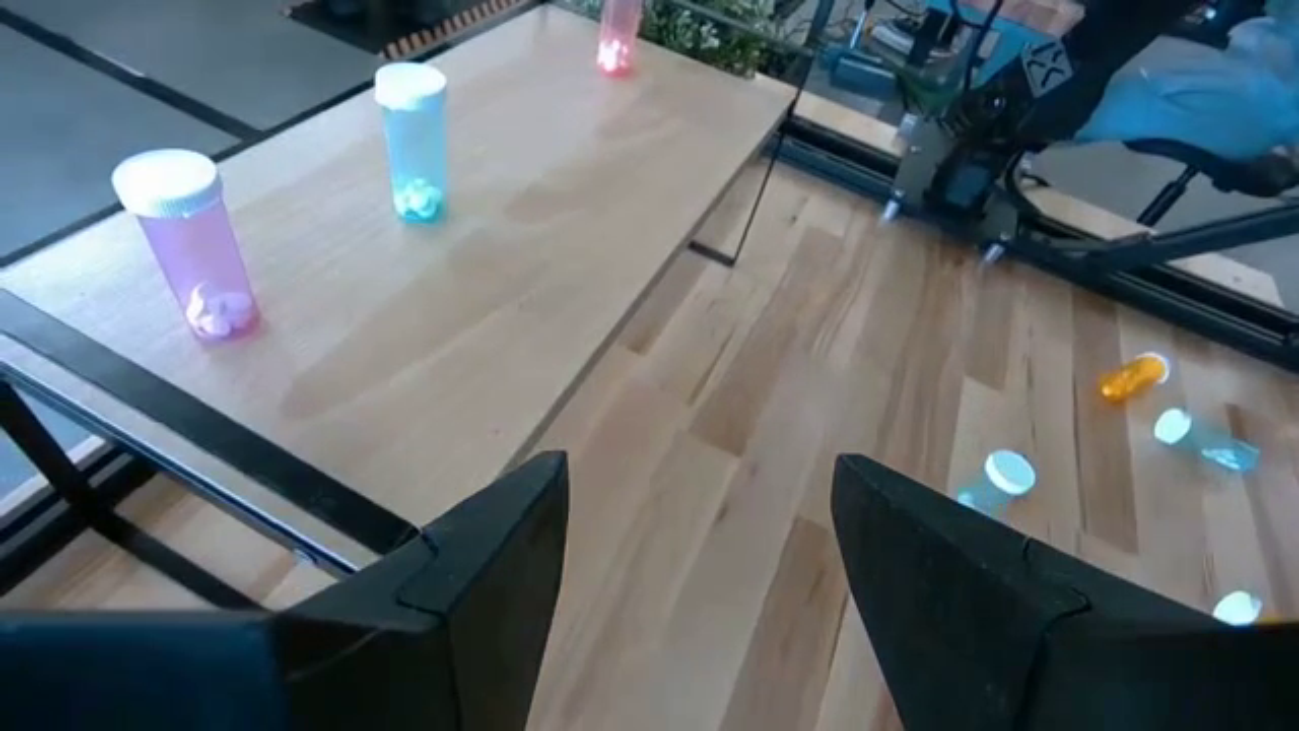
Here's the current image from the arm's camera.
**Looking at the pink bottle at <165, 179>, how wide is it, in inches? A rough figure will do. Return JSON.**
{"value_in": 1}

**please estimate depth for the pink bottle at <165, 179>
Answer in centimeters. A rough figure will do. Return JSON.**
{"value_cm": 19}

